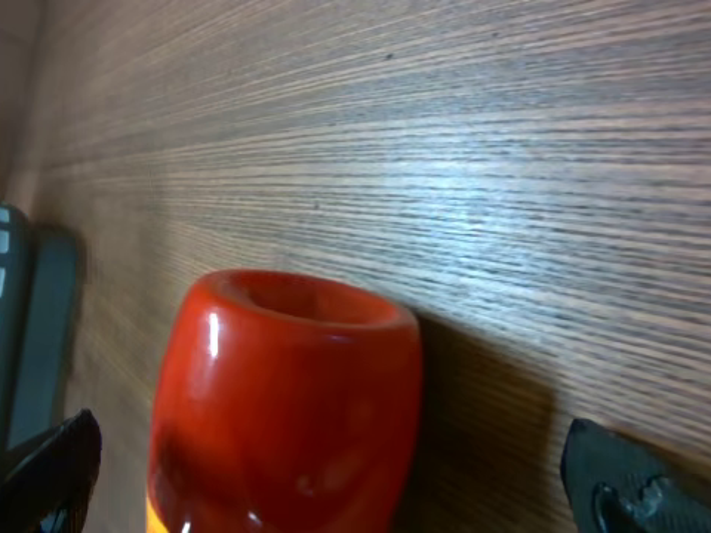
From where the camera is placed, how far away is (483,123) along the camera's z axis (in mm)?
129

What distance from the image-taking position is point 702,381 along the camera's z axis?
3.57 inches

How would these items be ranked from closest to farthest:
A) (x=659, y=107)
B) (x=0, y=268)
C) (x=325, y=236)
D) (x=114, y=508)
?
(x=659, y=107) < (x=325, y=236) < (x=114, y=508) < (x=0, y=268)

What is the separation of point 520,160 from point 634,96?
27mm

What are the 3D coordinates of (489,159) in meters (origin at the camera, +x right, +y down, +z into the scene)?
(0.035, -0.028, 0.126)

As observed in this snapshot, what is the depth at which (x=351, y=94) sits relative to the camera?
0.166m

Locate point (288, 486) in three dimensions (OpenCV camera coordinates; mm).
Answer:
(-13, 42, 91)

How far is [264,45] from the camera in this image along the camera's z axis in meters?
0.210

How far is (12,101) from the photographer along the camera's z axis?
0.596 m

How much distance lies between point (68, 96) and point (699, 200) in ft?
1.640

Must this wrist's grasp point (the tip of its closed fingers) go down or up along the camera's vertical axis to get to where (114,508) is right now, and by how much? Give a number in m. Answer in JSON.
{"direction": "down", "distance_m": 0.096}

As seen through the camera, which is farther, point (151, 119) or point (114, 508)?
point (151, 119)

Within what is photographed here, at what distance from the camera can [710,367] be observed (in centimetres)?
9.0

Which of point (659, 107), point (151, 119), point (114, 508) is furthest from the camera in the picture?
point (151, 119)

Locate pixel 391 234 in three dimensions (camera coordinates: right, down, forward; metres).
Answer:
(0.011, -0.010, 0.146)

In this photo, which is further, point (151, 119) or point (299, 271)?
point (151, 119)

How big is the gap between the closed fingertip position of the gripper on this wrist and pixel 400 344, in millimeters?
25

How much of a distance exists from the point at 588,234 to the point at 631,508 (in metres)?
0.055

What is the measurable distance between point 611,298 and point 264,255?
0.407 feet

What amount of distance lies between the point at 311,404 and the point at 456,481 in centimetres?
5.2

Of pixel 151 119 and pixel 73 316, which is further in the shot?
pixel 73 316

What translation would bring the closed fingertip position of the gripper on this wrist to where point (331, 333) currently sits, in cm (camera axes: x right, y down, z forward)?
(0.0, -2.1, 0.1)

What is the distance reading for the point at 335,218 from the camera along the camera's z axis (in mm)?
163

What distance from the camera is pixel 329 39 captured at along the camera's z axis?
0.179 meters

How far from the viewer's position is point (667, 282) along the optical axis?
0.096 meters

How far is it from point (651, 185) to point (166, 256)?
8.56 inches

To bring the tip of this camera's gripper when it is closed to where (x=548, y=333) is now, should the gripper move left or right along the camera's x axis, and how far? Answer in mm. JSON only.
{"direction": "right", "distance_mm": 49}
